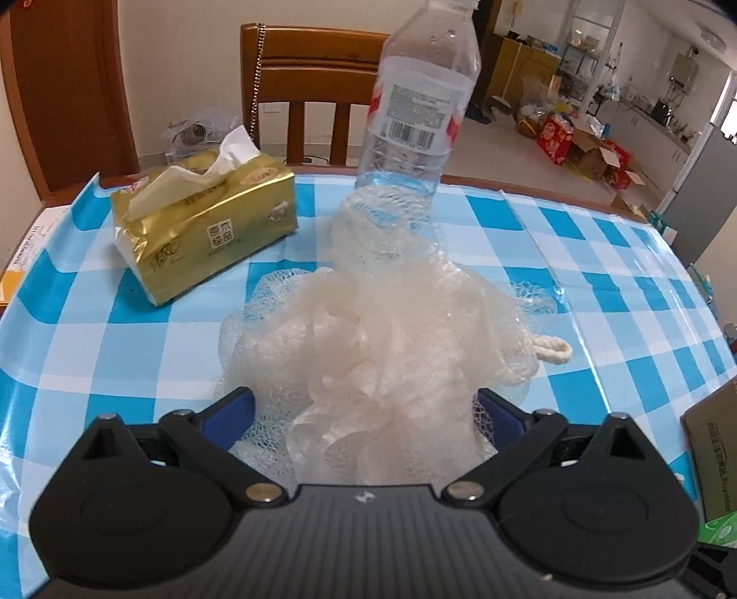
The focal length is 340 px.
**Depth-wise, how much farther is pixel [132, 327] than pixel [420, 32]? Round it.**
~6 cm.

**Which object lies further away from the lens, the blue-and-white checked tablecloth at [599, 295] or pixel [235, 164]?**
The blue-and-white checked tablecloth at [599, 295].

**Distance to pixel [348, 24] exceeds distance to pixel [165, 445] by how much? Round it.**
~115 cm.

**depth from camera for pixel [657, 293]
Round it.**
~34 cm.

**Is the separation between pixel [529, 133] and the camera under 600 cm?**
Yes.

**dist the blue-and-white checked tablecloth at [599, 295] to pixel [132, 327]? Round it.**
~43 cm.

